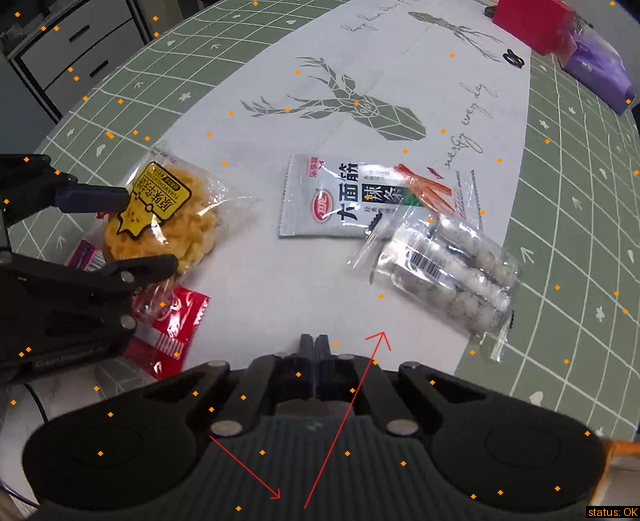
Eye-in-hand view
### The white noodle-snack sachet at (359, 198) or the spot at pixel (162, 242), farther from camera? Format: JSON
{"estimate": "white noodle-snack sachet at (359, 198)"}

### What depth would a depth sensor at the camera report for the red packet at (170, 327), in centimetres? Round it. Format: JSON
{"estimate_cm": 17}

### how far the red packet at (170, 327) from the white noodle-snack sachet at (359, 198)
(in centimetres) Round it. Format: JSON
{"estimate_cm": 15}

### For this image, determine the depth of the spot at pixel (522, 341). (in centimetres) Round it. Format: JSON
{"estimate_cm": 16}

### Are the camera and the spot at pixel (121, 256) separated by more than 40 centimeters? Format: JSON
{"estimate": false}

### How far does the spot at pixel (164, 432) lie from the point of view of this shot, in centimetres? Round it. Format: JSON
{"estimate_cm": 5}

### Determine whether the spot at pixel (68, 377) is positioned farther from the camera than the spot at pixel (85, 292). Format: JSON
{"estimate": true}

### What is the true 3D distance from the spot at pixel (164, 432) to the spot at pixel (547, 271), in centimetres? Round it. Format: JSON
{"estimate_cm": 25}

